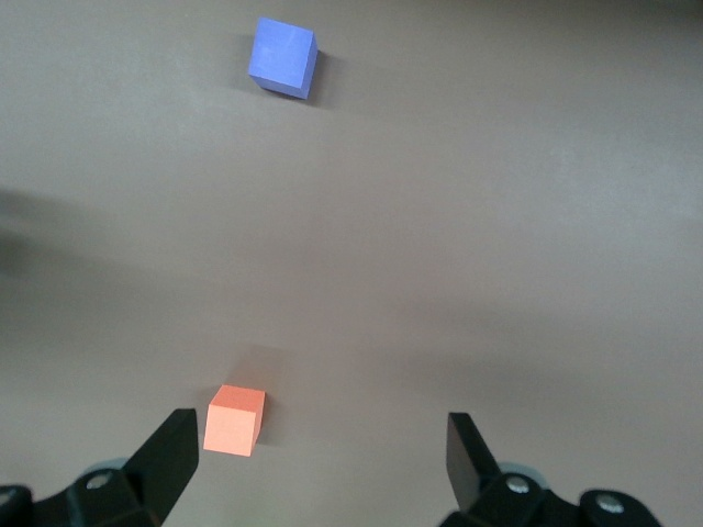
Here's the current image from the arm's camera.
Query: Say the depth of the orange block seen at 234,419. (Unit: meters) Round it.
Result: 0.53 m
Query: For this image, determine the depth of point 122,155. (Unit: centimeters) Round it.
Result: 53 cm
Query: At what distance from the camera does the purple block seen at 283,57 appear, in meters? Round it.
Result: 0.45 m
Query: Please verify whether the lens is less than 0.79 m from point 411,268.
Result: Yes
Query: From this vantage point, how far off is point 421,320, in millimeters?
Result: 572 mm
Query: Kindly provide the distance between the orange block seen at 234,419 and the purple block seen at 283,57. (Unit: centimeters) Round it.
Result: 43 cm
